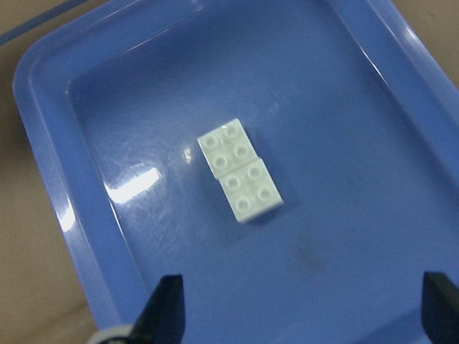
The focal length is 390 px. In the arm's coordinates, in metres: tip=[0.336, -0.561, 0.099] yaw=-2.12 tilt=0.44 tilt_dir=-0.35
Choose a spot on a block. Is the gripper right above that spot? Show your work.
Block: at (251, 194)
Where the gripper would land: (306, 279)
Gap right in the image ≈ -0.033 m
Gap up in the image ≈ 0.054 m
Image right, in the arm's axes = (cos(yaw), sin(yaw)) = (cos(-2.12), sin(-2.12)) = (-0.522, -0.853)
Image up, in the arm's axes = (-sin(yaw), cos(yaw)) = (0.853, -0.522)
Move = gap right × image right + gap up × image up = -0.033 × (-0.522, -0.853) + 0.054 × (0.853, -0.522) = (0.063, 0.000) m
Target = tip + move = (0.336, -0.561) + (0.063, 0.000) = (0.399, -0.561) m
Distance to move = √(0.063² + 0.000²) = 0.063 m
Lined up (within 0.02 m)? 0.063 ≥ 0.02, so no
